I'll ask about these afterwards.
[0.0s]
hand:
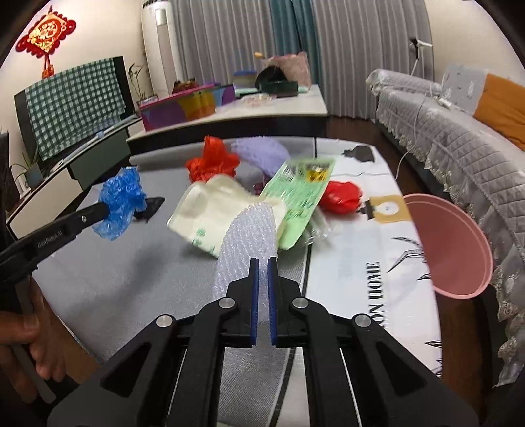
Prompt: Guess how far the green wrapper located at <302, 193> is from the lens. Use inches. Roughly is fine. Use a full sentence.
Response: The camera depth at the green wrapper located at <302, 193> is 9 in.

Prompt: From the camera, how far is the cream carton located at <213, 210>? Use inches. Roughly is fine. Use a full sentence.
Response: Seen from the camera, the cream carton located at <213, 210> lies at a depth of 9 in.

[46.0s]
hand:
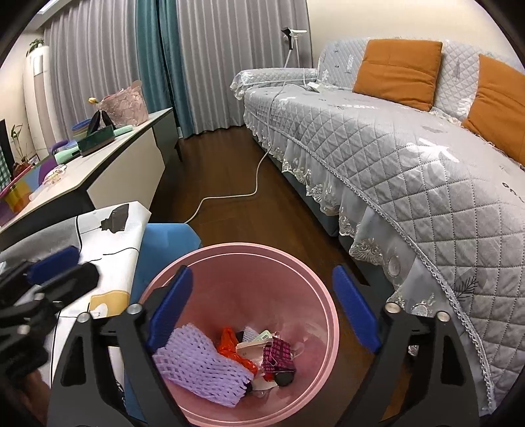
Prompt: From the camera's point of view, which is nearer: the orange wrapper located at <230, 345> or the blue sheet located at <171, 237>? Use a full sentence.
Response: When the orange wrapper located at <230, 345> and the blue sheet located at <171, 237> are compared by distance to the camera, the closer is the orange wrapper.

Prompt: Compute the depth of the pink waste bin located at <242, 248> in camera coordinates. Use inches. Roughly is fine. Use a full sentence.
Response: The depth of the pink waste bin located at <242, 248> is 11 in.

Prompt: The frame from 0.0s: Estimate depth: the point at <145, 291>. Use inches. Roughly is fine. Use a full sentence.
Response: The point at <145, 291> lies at roughly 8 in from the camera.

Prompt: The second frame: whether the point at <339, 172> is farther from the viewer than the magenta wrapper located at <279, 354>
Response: yes

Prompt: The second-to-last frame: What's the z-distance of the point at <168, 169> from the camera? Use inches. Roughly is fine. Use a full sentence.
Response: The point at <168, 169> is at a depth of 19 in.

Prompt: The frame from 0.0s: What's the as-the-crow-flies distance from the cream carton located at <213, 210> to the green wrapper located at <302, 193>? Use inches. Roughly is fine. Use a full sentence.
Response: The cream carton located at <213, 210> and the green wrapper located at <302, 193> are 4 in apart.

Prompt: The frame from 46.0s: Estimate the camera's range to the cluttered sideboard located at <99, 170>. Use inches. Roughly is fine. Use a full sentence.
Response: Relative to the camera, the cluttered sideboard located at <99, 170> sits at a depth of 12 in.

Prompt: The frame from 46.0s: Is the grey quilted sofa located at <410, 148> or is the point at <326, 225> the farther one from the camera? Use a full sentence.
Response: In terms of distance to the camera, between the grey quilted sofa located at <410, 148> and the point at <326, 225> the larger belongs to the point at <326, 225>.

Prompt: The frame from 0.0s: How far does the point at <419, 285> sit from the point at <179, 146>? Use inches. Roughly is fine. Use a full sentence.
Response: The distance of the point at <179, 146> from the point at <419, 285> is about 21 in.

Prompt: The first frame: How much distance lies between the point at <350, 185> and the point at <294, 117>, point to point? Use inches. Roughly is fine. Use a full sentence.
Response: Measured in 3D, the distance from the point at <350, 185> to the point at <294, 117> is 8 in.

